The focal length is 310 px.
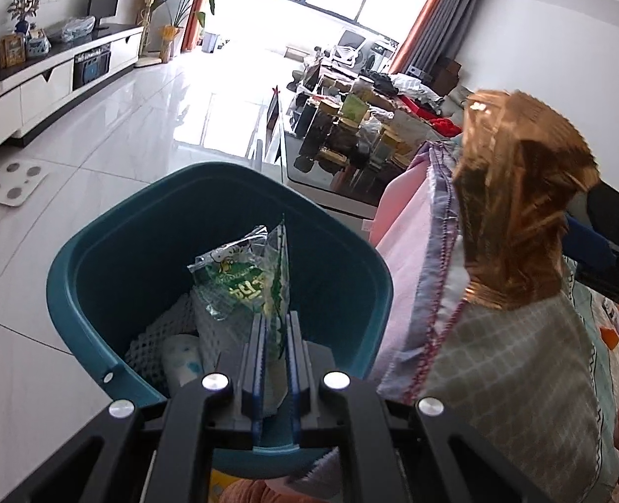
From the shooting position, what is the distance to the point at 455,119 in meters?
2.353

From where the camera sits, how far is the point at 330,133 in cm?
102.9

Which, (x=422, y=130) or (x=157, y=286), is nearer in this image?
(x=157, y=286)

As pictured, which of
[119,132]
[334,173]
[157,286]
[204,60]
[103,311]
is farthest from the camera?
[204,60]

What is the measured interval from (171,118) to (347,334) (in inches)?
72.44

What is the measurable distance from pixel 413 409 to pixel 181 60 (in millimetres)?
3360

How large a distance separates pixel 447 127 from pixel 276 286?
8.643 feet

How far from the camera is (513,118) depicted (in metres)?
0.090

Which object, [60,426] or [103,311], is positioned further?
[60,426]

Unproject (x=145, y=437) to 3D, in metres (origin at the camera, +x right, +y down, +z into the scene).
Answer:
(-0.040, 0.048, 0.059)

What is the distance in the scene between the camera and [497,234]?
0.109 metres

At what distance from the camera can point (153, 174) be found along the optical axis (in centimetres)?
119.5

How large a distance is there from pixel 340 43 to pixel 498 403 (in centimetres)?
423.4

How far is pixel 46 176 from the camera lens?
2.971ft

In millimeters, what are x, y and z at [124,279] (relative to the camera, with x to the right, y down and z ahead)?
(-140, 22, 201)

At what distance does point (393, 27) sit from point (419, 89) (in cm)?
228.9

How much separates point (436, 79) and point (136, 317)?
371.4 cm

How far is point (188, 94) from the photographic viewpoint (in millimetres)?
1943

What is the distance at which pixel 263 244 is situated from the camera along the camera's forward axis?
0.139m

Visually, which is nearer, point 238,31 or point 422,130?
point 422,130

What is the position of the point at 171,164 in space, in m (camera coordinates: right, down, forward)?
(-0.639, -0.408, 1.291)

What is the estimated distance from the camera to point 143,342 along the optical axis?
25.0 cm

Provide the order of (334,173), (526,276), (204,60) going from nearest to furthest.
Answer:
(526,276) → (334,173) → (204,60)
